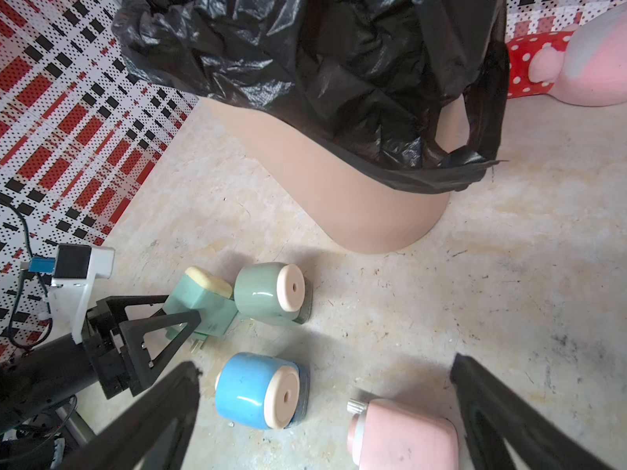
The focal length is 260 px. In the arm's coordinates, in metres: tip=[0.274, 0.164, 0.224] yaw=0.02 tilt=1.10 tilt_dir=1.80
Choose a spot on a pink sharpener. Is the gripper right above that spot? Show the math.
Pink sharpener: at (397, 438)
Where the gripper would land: (392, 404)
Gap right in the image ≈ 0.002 m
Gap up in the image ≈ -0.020 m
Image right, in the arm's axes = (cos(yaw), sin(yaw)) = (cos(0.02), sin(0.02)) = (1.000, 0.020)
Image up, in the arm's axes = (-sin(yaw), cos(yaw)) = (-0.020, 1.000)
Move = gap right × image right + gap up × image up = 0.002 × (1.000, 0.020) + (-0.020) × (-0.020, 1.000) = (0.002, -0.020) m
New position = tip + move = (0.274, 0.164) + (0.002, -0.020) = (0.276, 0.144) m
Distance to move = √(0.002² + (-0.020)²) = 0.02010 m
Lined up (within 0.02 m)? 0.02010 ≥ 0.02, so no
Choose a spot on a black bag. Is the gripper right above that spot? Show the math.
Black bag: at (356, 69)
Where the gripper would land: (392, 404)
Gap right in the image ≈ 0.028 m, after correcting for the viewing angle (in raw pixels, the point is left of the landing spot)
Gap up in the image ≈ 0.130 m
Image right, in the arm's axes = (cos(yaw), sin(yaw)) = (cos(0.02), sin(0.02)) = (1.000, 0.020)
Image up, in the arm's axes = (-sin(yaw), cos(yaw)) = (-0.020, 1.000)
Move = gap right × image right + gap up × image up = 0.028 × (1.000, 0.020) + 0.130 × (-0.020, 1.000) = (0.025, 0.131) m
New position = tip + move = (0.274, 0.164) + (0.025, 0.131) = (0.299, 0.295) m
Distance to move = √(0.025² + 0.131²) = 0.133 m
Lined up (within 0.02 m)? 0.133 ≥ 0.02, so no
